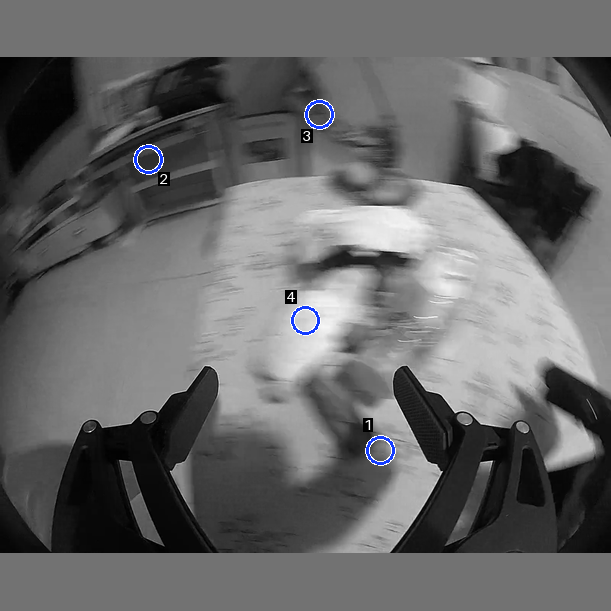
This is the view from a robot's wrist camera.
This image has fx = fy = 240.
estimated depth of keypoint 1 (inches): 5.3
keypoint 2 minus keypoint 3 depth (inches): 6.2
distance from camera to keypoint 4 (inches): 6.8
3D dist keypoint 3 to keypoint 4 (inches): 41.5
